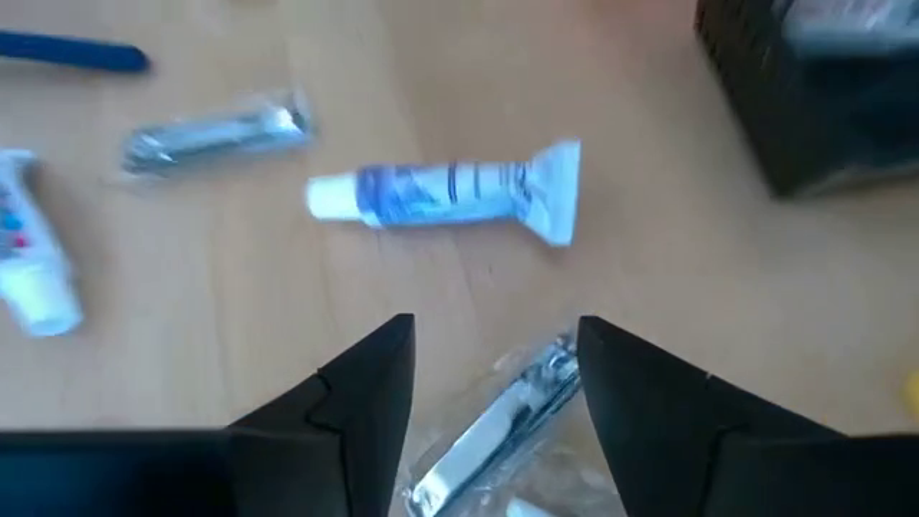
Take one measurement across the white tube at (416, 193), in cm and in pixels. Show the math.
Physical size ≈ 9.9 cm
Opposite edges: (305, 193), (577, 193)
Size in pixels = 577 - 305 = 272 px
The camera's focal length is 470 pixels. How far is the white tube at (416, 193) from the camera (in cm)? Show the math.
Depth = focal length × physical size / size in pixels = 470 × 9.9 / 272 = 17.1 cm
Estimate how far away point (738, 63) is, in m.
0.166
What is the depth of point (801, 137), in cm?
14.0
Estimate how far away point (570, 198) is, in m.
0.158
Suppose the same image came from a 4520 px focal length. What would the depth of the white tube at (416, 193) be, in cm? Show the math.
Depth = focal length × physical size / size in pixels = 4520 × 9.9 / 272 = 164.5 cm
